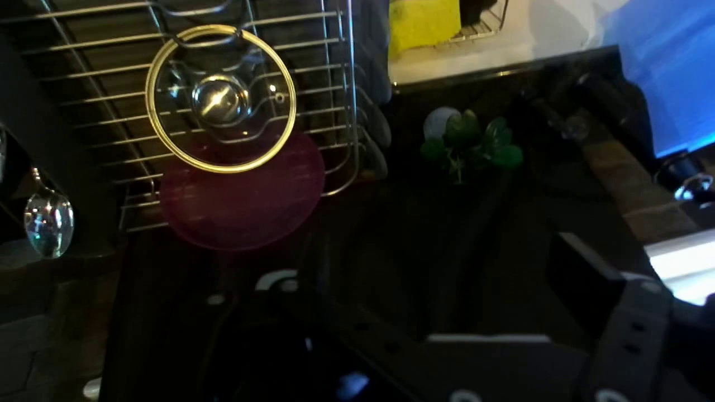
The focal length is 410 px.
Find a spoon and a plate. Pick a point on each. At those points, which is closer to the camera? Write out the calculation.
Spoon: pixel (48, 223), depth: about 39.5 cm
Plate: pixel (246, 206), depth: about 47.6 cm
Compare the depths: 39.5 < 47.6
Closer: spoon
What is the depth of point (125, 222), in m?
0.526
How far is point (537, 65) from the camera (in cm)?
57.9
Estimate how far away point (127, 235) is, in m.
0.534
